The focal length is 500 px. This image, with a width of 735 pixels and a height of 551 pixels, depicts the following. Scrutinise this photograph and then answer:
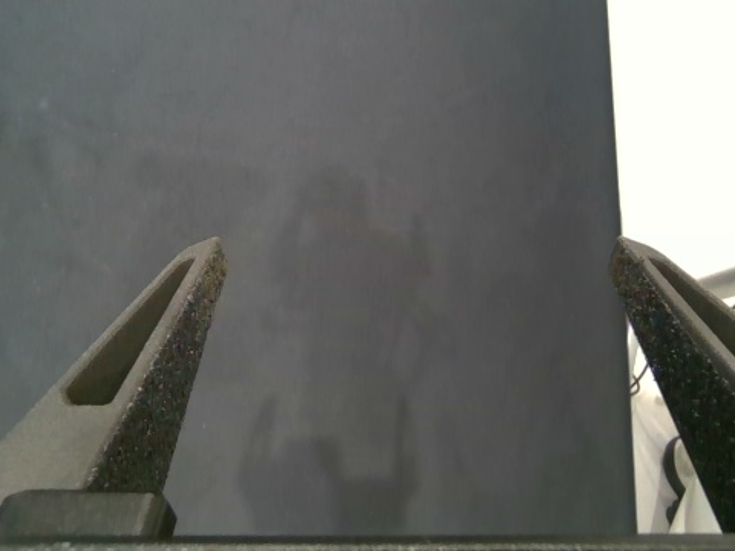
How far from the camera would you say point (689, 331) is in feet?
0.298

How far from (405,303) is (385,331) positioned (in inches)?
1.15

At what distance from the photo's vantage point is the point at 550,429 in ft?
1.334

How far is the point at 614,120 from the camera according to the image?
1.656ft

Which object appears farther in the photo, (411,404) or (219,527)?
(411,404)

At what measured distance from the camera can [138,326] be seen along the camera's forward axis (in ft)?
0.304

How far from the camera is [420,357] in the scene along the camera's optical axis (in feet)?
1.339

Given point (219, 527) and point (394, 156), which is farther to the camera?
point (394, 156)

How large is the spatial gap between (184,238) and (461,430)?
273 mm

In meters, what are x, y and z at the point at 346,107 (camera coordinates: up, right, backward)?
(0.156, -0.019, -0.462)

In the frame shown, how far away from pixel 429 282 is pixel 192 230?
0.202 metres

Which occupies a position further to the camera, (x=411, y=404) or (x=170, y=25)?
(x=170, y=25)

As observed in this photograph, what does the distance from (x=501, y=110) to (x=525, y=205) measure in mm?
102

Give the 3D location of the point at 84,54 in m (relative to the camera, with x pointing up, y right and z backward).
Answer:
(0.196, -0.250, -0.438)

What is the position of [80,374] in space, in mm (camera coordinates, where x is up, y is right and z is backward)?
(-16, -47, -81)

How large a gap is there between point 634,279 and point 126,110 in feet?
1.443

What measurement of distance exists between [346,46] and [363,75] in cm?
3.5

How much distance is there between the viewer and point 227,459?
1.201ft

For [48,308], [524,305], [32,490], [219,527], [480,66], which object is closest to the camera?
[32,490]

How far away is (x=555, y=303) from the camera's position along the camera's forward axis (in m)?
0.439

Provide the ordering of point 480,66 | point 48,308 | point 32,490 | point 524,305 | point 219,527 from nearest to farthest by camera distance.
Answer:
point 32,490 < point 219,527 < point 48,308 < point 524,305 < point 480,66

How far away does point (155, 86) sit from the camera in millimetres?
440

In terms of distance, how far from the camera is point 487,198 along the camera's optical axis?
0.458m
